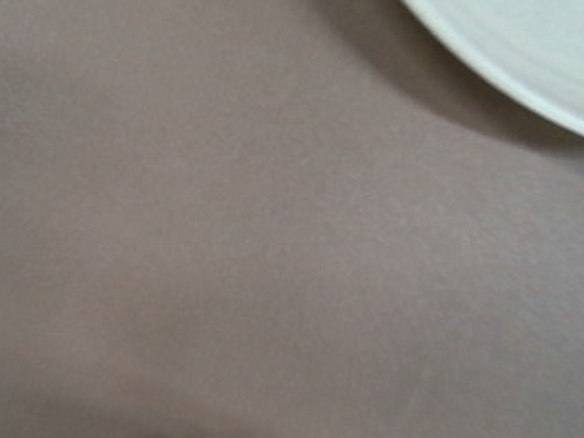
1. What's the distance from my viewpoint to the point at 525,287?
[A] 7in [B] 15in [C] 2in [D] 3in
[A]
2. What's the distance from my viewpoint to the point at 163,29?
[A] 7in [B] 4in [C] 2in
[A]
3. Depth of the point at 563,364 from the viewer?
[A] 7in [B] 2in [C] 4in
[A]
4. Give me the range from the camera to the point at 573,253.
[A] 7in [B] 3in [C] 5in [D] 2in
[A]
